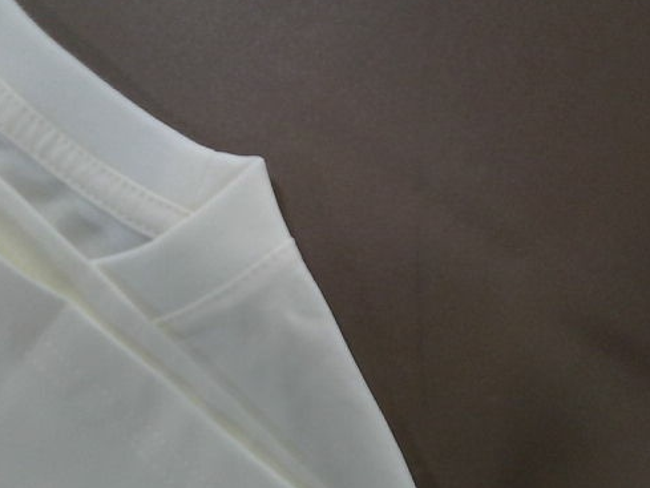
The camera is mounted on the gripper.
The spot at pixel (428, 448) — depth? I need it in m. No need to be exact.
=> 0.15
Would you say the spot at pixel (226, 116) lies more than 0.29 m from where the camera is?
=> No
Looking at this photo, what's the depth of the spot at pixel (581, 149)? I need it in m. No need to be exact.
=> 0.16
